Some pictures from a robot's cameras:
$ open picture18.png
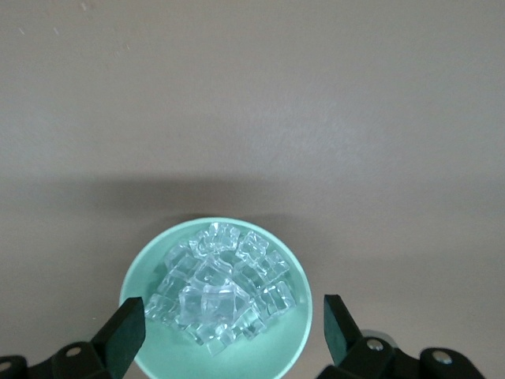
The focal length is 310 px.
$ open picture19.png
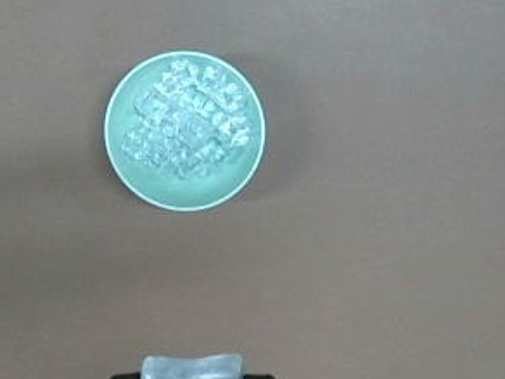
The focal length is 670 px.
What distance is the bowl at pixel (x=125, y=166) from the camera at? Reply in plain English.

Relative to the camera, the bowl at pixel (x=125, y=166) sits at a depth of 575 millimeters.

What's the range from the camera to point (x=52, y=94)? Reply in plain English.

From the lens, point (x=52, y=94) is about 599 millimeters away.

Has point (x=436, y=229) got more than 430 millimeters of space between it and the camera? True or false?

True.

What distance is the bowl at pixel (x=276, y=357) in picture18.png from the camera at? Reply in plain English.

Measured from the camera, the bowl at pixel (x=276, y=357) in picture18.png is 221 millimeters away.

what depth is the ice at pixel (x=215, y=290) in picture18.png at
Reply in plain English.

The ice at pixel (x=215, y=290) in picture18.png has a depth from the camera of 235 millimeters.

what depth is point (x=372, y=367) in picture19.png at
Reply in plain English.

The distance between the lens and point (x=372, y=367) in picture19.png is 658 millimeters.

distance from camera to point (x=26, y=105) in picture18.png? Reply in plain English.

Point (x=26, y=105) in picture18.png appears at a camera distance of 248 millimeters.

